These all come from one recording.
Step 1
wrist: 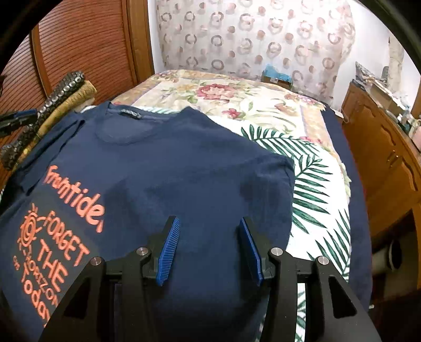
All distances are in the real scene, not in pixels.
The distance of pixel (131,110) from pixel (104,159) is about 0.113 m.
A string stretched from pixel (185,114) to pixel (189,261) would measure 0.182 m.
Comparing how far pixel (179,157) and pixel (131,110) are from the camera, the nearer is pixel (179,157).
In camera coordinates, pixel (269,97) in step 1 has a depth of 0.889 m.
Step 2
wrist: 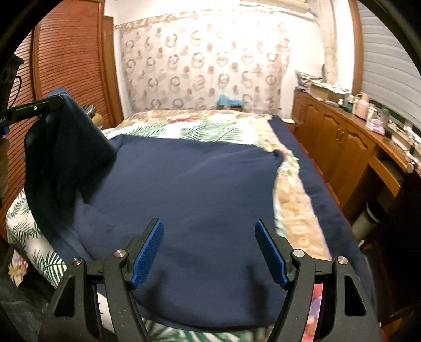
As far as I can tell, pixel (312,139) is 1.513 m from the camera.
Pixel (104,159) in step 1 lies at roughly 0.177 m from the camera.
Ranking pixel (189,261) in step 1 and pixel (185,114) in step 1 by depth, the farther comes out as pixel (185,114) in step 1.
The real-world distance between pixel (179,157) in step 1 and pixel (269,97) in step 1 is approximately 0.950 m.
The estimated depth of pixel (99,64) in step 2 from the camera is 0.838 m.
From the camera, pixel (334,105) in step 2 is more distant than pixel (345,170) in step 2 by 0.223 m.
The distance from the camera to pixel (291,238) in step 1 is 0.127 m.
